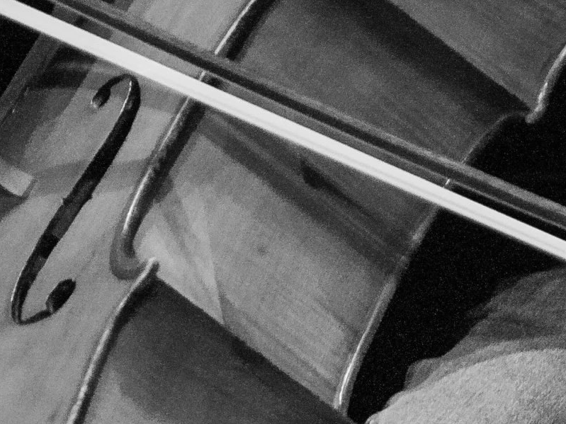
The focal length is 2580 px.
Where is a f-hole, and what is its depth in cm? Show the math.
Position in the image: (74, 204)
Edge pixels: (21, 321), (131, 74)
Apparent size = √((131 - 21)² + (321 - 74)²) = 270 px
Real size ≈ 13.0 cm
Depth = focal length × real size / apparent size = 2580 × 13.0 / 270 = 124.2 cm
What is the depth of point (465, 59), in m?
1.265
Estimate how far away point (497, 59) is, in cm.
126.8
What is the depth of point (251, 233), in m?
1.223
